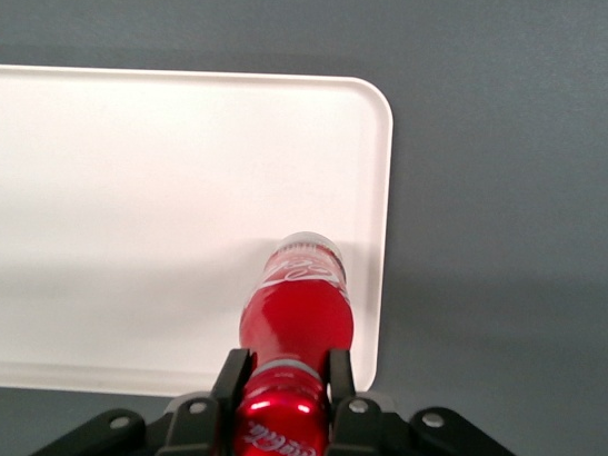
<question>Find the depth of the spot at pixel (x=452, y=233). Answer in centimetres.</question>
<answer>Looks like 35.3 centimetres.</answer>
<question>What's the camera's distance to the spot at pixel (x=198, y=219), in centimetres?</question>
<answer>Around 35.2 centimetres.</answer>
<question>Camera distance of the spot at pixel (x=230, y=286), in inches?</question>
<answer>The depth is 14.2 inches.</answer>
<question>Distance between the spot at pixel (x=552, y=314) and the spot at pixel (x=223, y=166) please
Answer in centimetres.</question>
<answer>That's roughly 30.4 centimetres.</answer>
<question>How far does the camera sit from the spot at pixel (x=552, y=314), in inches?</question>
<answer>Somewhere near 14.2 inches.</answer>
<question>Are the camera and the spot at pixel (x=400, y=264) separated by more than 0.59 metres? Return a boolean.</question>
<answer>false</answer>
